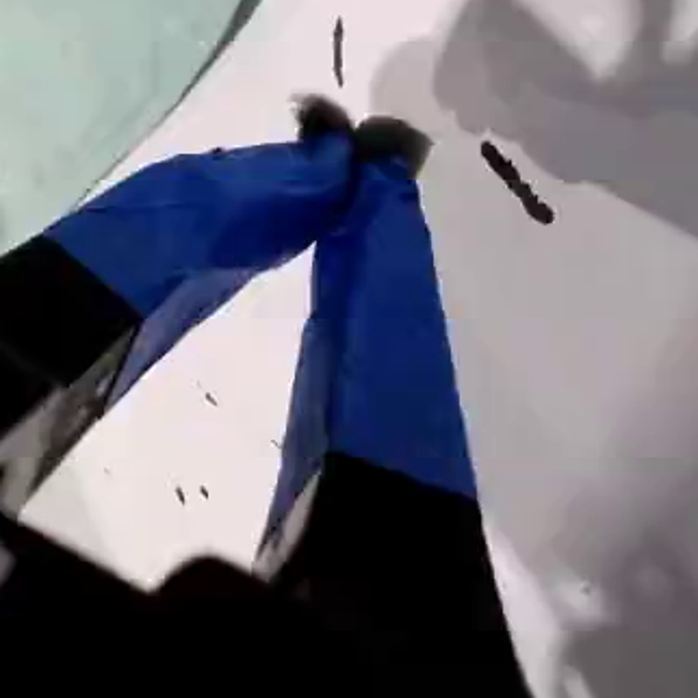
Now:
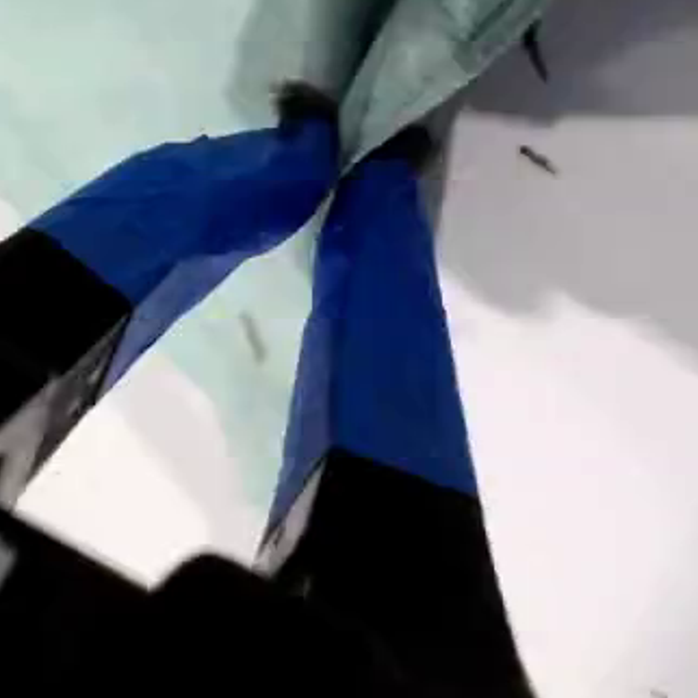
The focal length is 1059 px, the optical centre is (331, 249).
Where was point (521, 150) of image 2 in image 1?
hidden
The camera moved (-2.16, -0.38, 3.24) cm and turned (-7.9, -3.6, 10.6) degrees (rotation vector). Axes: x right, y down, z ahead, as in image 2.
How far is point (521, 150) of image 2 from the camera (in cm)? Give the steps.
Match in image 1: hidden, so can't triangulate
Estimated depth: about 18.4 cm
